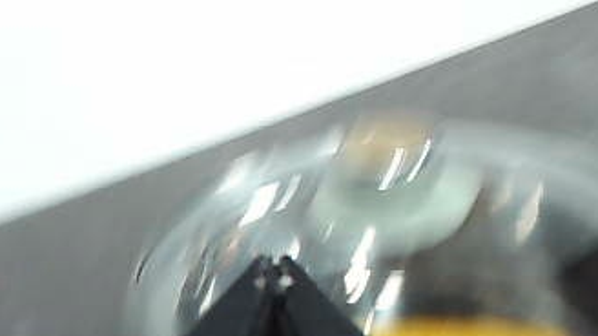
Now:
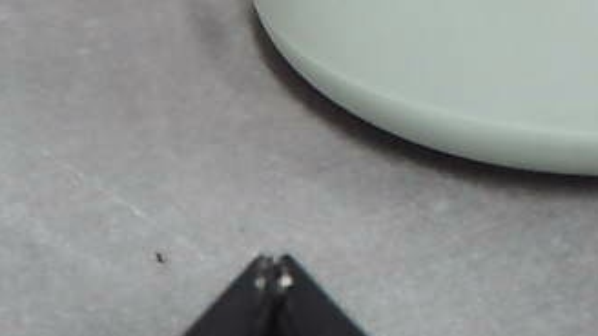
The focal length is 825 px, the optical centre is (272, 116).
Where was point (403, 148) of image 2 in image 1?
out of view
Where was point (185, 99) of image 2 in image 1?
out of view
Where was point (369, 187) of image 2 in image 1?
out of view
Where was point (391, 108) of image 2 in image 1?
out of view
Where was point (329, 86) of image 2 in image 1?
out of view
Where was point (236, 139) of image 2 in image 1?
out of view
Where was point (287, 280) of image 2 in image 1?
on the gripper
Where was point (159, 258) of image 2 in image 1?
out of view
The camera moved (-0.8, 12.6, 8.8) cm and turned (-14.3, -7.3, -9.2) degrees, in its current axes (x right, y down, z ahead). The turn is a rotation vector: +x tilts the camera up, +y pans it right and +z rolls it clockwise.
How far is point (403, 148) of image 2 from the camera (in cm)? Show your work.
Match in image 1: out of view, so can't triangulate
Estimated depth ≈ 29.8 cm
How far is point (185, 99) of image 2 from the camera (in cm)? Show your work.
Match in image 1: out of view, so can't triangulate
Estimated depth ≈ 33.4 cm
